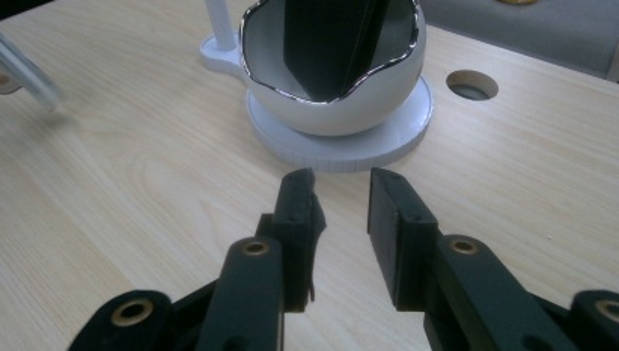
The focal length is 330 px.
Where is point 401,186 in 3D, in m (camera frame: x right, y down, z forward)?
(0.026, 0.003, 0.091)

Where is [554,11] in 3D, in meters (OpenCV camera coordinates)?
(1.309, -0.876, 1.719)

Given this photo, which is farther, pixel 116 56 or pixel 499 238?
pixel 116 56

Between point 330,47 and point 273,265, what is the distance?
18.9 centimetres

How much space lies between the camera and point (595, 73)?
1400 millimetres

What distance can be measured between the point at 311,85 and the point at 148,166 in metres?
0.15

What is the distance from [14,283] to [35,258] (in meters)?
0.02

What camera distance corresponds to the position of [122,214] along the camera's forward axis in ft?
0.79

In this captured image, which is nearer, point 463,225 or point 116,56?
point 463,225

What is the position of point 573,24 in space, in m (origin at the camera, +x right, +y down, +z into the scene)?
(1.338, -0.765, 1.638)

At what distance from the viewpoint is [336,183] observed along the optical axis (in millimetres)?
254

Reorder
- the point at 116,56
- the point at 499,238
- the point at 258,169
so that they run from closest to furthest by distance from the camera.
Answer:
the point at 499,238, the point at 258,169, the point at 116,56

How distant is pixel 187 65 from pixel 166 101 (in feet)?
0.20

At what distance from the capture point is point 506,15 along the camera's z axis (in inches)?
66.95

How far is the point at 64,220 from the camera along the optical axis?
0.24 meters

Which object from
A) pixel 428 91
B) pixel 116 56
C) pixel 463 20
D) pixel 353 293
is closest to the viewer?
pixel 353 293

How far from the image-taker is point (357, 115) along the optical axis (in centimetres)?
21.5

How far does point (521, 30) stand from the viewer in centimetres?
161.3

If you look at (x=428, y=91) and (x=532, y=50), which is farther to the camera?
(x=532, y=50)

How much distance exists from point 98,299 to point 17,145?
0.605 feet

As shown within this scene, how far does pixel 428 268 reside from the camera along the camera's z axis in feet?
0.25

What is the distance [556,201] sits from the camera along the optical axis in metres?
0.24

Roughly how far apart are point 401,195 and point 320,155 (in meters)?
0.17
